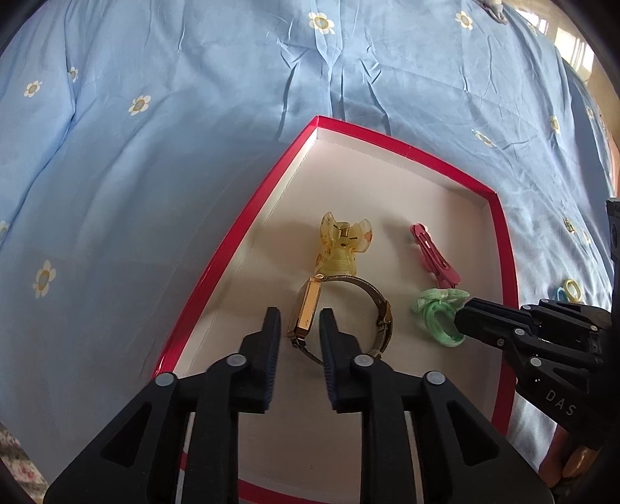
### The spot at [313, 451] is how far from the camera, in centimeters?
Around 10.0 centimeters.

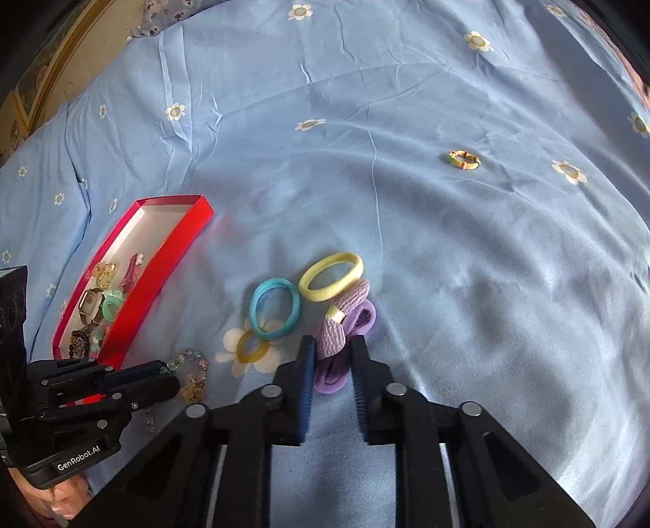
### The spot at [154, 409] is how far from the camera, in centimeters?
Around 12.2 centimeters.

